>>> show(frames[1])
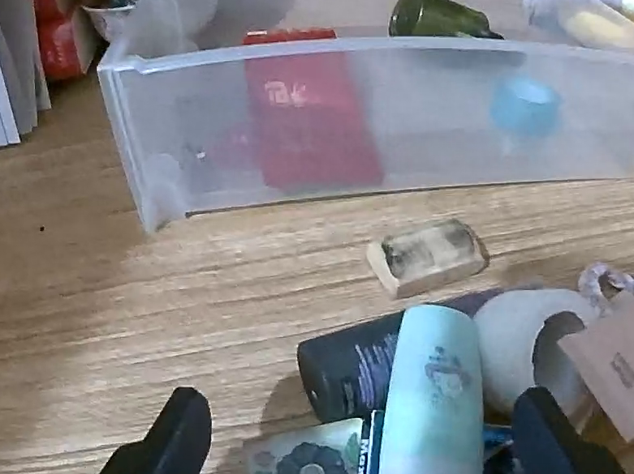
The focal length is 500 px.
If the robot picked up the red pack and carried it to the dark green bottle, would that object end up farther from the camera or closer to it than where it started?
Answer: farther
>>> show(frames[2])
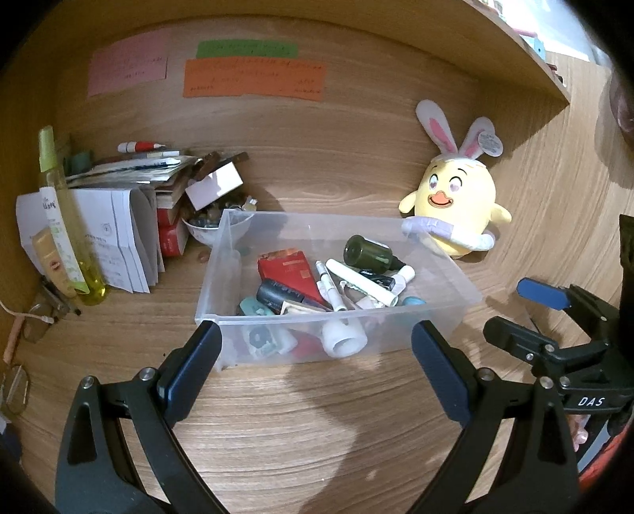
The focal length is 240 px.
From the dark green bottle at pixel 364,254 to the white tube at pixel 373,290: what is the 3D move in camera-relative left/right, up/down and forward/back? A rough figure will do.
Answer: 0 cm to the right; 4 cm down; 3 cm back
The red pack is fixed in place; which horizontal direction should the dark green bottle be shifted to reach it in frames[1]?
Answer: left
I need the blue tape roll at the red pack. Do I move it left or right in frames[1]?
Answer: left
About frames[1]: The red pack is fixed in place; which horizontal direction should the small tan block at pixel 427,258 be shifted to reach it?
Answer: left
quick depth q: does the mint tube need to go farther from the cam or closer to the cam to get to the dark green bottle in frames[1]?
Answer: farther
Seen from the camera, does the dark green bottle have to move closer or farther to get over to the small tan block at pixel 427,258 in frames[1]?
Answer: closer
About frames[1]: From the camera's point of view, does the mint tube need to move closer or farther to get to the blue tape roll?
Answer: farther
